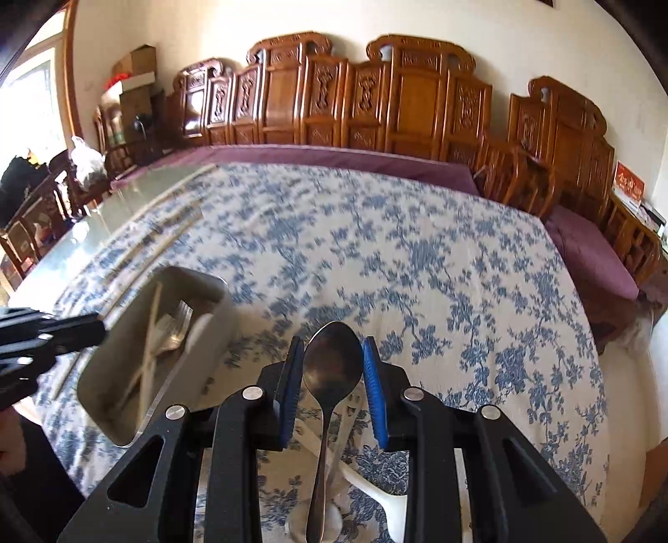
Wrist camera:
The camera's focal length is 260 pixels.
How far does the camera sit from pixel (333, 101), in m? 1.054 m
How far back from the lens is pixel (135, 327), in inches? 9.6 in
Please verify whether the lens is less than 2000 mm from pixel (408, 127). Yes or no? yes
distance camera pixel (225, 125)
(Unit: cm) 128.3 cm
